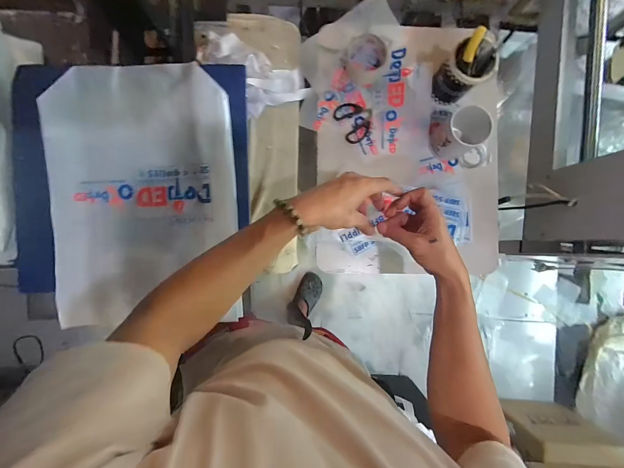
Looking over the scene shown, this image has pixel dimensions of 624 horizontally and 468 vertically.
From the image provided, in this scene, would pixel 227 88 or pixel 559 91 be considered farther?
pixel 559 91

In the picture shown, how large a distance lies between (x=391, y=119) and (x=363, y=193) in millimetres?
312

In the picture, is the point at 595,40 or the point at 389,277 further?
the point at 389,277

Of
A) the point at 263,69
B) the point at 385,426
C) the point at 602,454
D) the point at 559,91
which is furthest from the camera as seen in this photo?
the point at 602,454

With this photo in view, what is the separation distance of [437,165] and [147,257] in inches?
23.26

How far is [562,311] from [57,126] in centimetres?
192.1

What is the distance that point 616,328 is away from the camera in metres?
1.342

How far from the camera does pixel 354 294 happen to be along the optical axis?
132.3 centimetres

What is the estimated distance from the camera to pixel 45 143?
1.413 ft

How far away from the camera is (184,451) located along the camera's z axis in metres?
0.184

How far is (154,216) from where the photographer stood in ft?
1.497

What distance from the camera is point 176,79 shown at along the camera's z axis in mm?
441

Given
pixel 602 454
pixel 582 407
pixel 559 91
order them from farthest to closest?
pixel 582 407, pixel 602 454, pixel 559 91

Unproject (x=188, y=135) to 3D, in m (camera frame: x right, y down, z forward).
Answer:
(-0.199, -0.160, 0.449)

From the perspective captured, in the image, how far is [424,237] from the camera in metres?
0.384

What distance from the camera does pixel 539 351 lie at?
143.1 centimetres

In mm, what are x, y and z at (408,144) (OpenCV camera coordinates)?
(206, -191, 592)

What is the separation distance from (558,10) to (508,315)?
4.013ft

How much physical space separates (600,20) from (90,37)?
1088 millimetres

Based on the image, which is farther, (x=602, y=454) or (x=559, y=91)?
(x=602, y=454)

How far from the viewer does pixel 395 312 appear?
1.295 m

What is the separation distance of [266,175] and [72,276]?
37.3cm

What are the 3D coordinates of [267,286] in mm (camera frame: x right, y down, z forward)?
(-209, 247, 1302)
